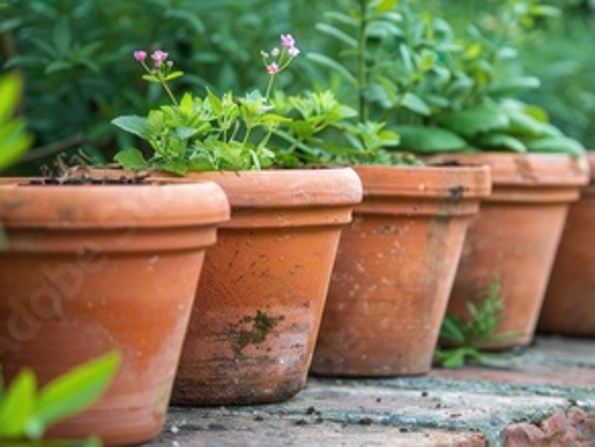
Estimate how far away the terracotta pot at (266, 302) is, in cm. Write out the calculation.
Endpoints: (266, 170), (266, 402)
Real size ≈ 34.1 cm
Size in the image = 402 − 170 = 232 px
Focal length ≈ 1610 px
Distance = focal length × real size / size in the image = 1610 × 34.1 / 232 = 236.6 cm
